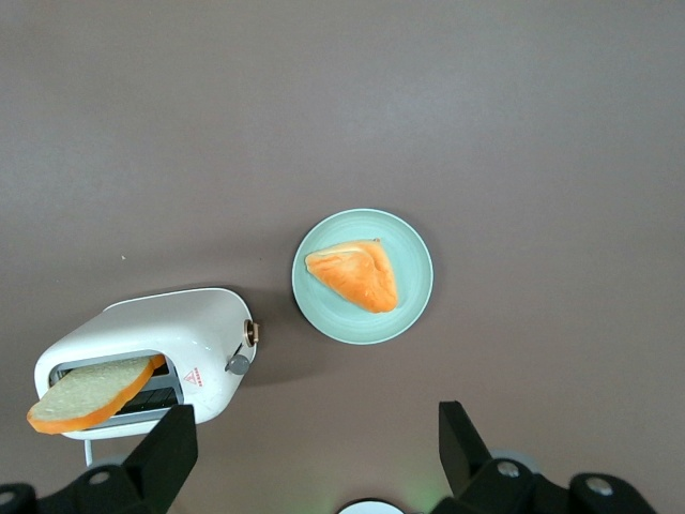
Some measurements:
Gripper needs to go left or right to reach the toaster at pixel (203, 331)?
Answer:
left
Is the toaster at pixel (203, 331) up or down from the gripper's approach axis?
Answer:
down
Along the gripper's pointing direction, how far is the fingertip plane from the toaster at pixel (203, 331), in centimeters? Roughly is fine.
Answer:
32 cm
